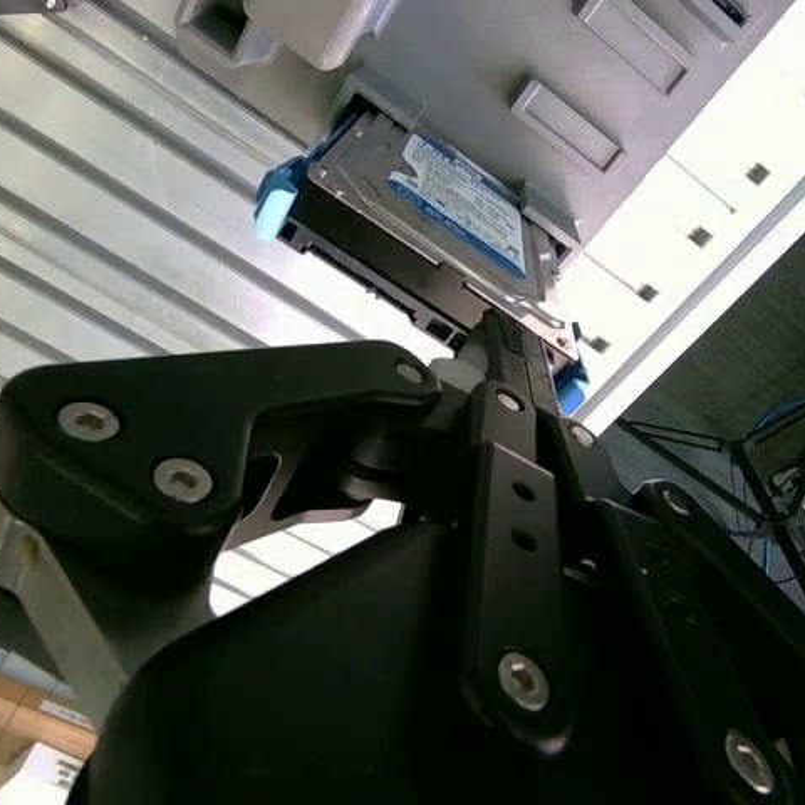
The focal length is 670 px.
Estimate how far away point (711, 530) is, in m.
0.11
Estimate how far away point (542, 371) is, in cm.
14.8
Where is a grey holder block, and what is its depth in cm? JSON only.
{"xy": [537, 108], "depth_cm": 30.3}
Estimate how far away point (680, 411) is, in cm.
135.1
